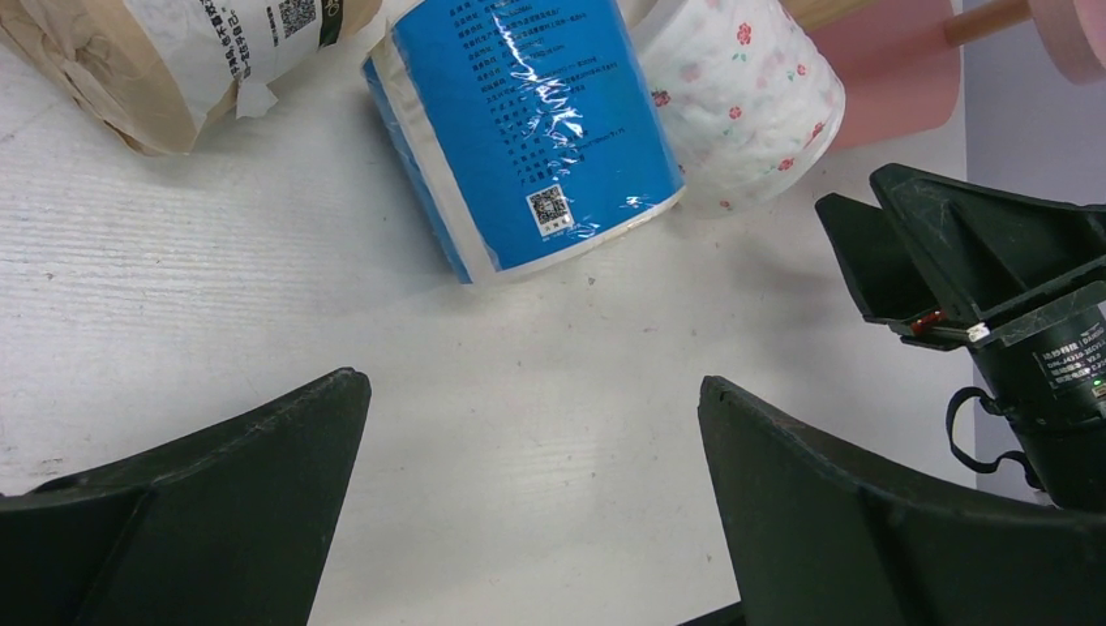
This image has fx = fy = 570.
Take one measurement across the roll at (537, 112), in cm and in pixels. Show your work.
Real span ≈ 9.9 cm
Endpoints: (405, 163), (640, 74)
Apparent span = √((640 − 405)² + (163 − 74)²) = 251 px
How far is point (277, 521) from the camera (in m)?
0.102
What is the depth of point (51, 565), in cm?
5.7
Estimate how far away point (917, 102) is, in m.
0.530
